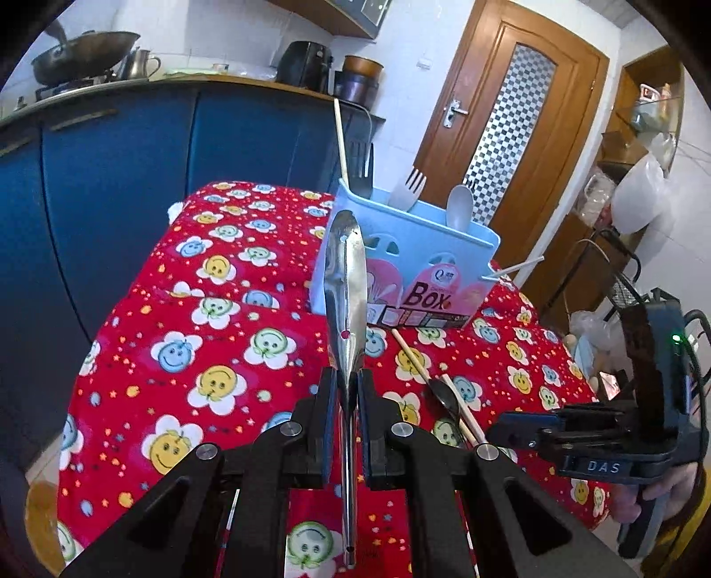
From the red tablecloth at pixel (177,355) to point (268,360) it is 69 mm.
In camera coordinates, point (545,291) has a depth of 1199 mm.
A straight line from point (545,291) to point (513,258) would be 330 mm long.
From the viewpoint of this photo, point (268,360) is 194 mm away.
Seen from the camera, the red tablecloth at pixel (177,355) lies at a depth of 169 mm.
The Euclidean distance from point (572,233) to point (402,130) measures 1106 mm.
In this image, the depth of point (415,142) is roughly 1371 mm.
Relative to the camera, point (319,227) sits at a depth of 382 mm.
